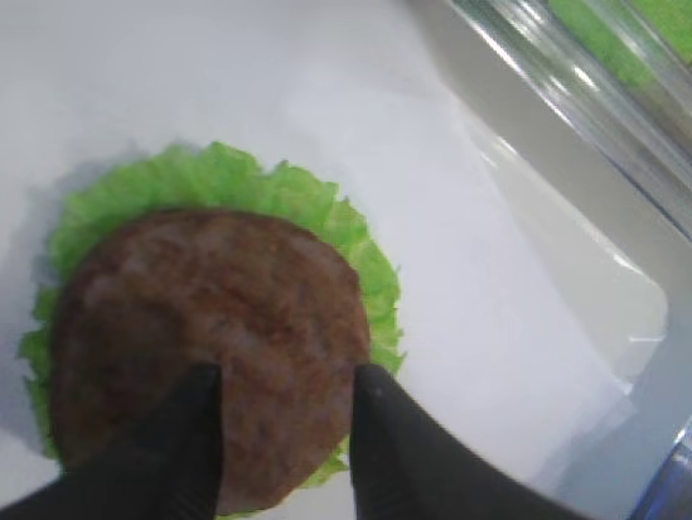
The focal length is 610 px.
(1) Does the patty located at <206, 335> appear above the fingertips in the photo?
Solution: yes
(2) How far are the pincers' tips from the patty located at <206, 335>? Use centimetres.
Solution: 4.9
